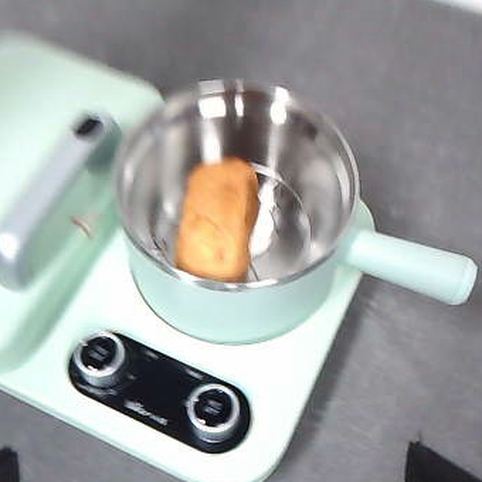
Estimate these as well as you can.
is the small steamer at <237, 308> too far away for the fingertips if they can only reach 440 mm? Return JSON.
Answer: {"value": false}
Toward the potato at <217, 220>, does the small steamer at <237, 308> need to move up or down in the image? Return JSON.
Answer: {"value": "up"}
